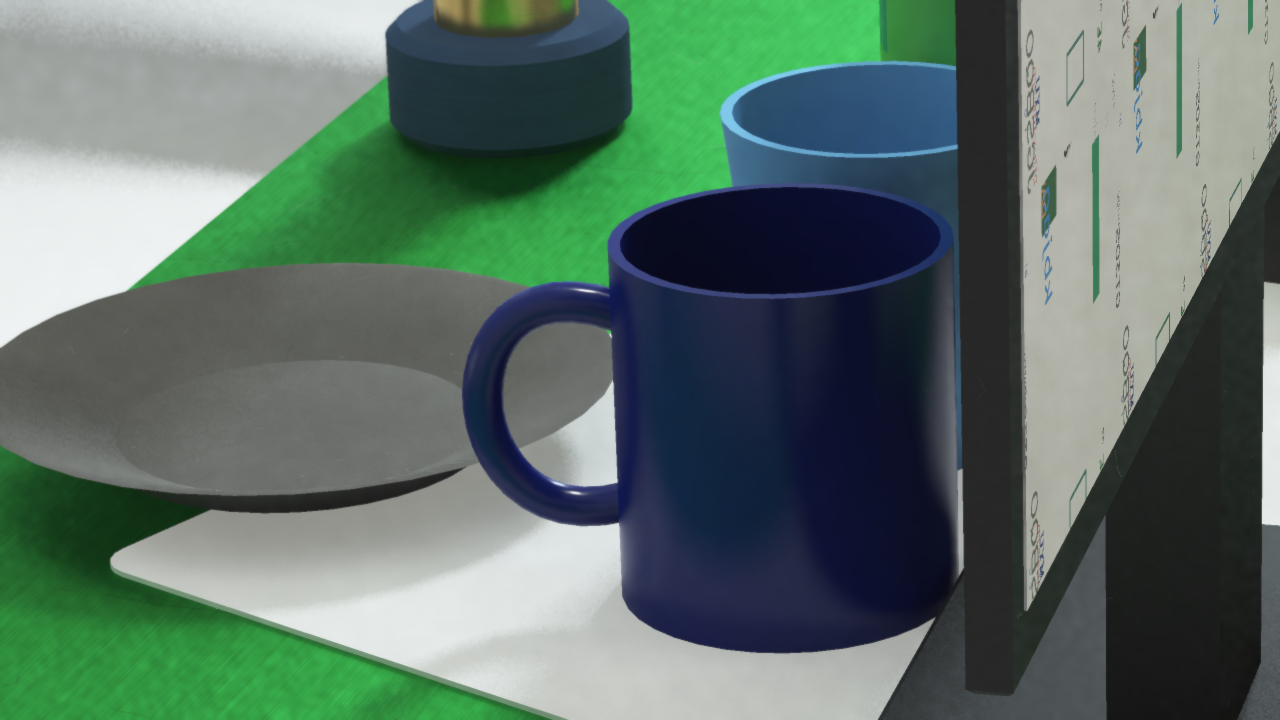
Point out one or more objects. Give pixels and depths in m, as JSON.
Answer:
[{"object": "plate", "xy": [282, 385], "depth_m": 1.348}]

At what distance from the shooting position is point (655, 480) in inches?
46.51

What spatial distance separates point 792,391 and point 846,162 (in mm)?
98

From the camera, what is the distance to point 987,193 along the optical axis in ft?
2.59

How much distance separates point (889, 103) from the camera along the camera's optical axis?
4.289 feet

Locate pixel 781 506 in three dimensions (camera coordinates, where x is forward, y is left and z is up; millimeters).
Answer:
(1168, -33, -34)

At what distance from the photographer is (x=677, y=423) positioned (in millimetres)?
1170

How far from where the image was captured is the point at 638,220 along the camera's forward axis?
1.21 m

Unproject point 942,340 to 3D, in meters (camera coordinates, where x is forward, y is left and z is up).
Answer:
(1.178, -0.071, 0.005)

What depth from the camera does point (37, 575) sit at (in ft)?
4.09

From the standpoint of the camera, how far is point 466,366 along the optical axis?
1203 mm

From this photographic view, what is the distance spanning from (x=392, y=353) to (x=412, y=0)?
285.7 cm

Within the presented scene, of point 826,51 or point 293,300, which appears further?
point 826,51

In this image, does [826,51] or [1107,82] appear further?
[826,51]

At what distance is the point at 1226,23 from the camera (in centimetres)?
97.7

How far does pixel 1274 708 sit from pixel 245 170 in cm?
272.1

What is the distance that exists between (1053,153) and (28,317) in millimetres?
2734

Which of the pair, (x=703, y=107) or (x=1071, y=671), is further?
(x=703, y=107)
